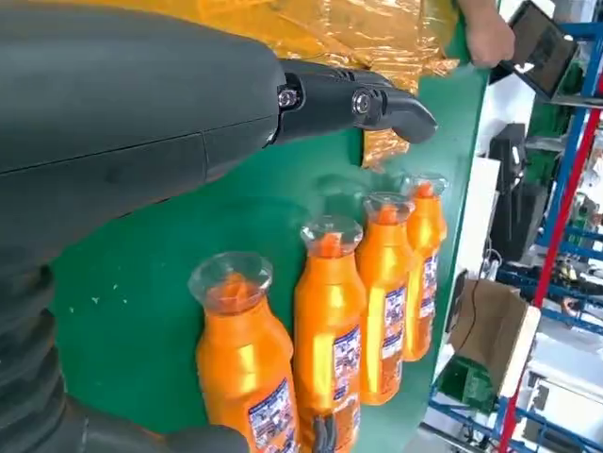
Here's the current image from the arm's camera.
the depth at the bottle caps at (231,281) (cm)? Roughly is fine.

approximately 30 centimetres

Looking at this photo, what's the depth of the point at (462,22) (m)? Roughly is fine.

approximately 0.59 metres

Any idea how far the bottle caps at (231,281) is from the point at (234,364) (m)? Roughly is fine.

approximately 0.07 metres

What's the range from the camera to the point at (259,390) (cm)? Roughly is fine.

approximately 32 centimetres

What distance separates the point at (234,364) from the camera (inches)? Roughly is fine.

approximately 12 inches

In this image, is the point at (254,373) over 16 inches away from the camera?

no

